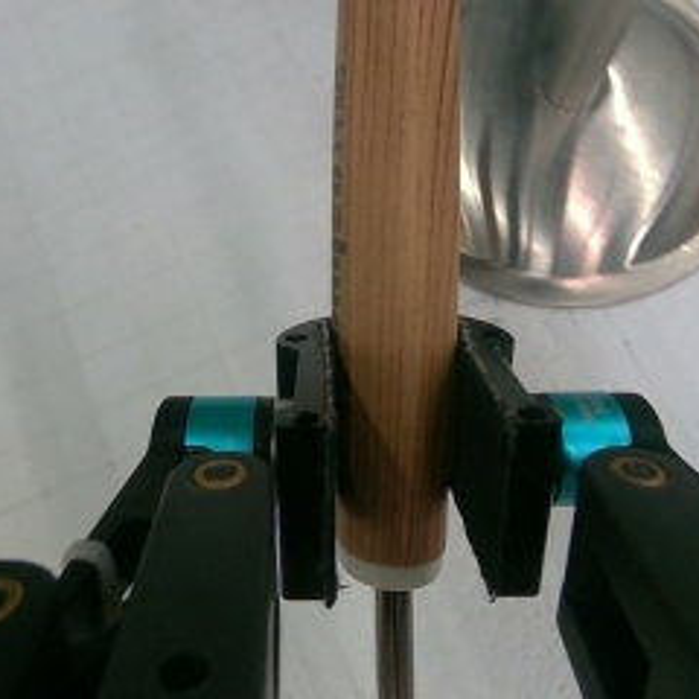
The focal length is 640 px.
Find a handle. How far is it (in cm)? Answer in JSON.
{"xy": [400, 263], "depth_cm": 8.9}
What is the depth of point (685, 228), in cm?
21.5
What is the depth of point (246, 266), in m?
0.230
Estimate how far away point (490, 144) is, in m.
0.230
